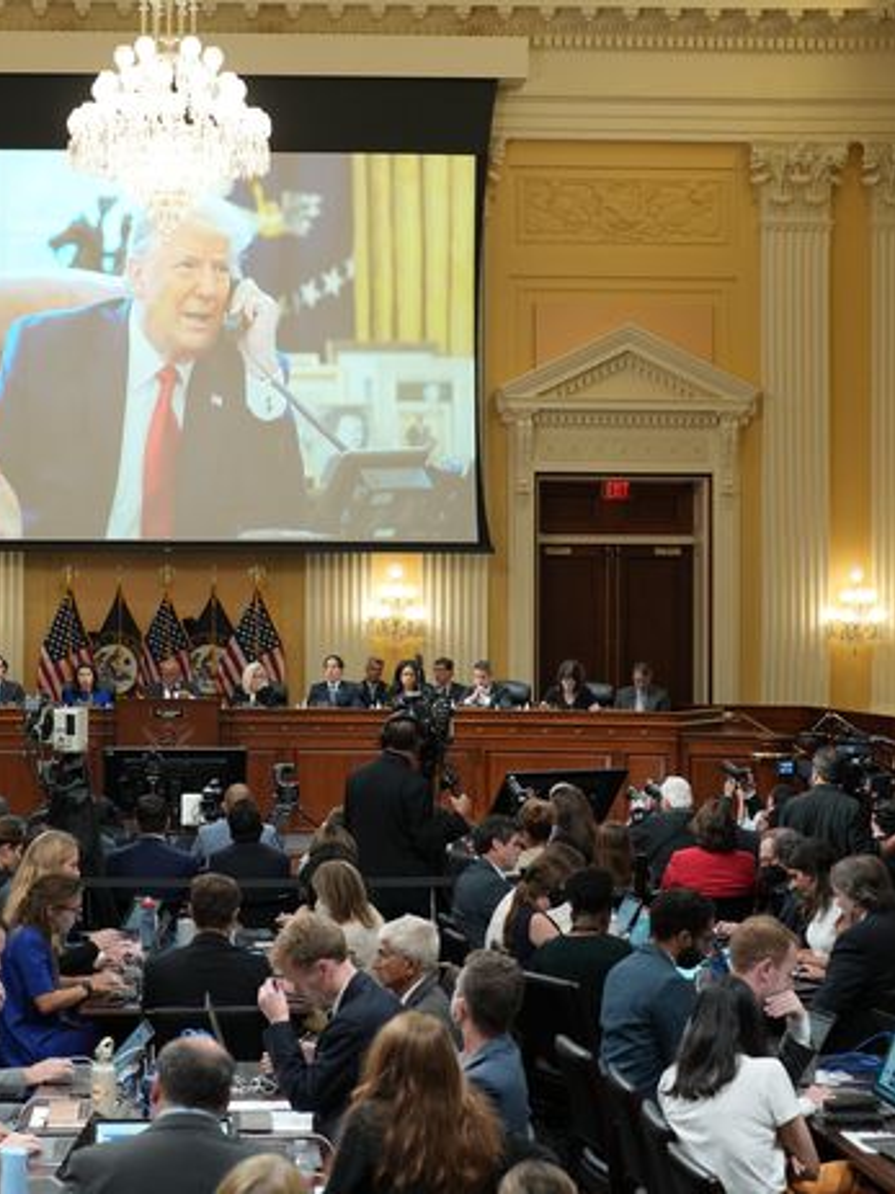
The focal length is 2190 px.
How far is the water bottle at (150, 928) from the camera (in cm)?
972.7
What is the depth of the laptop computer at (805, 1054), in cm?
722.5
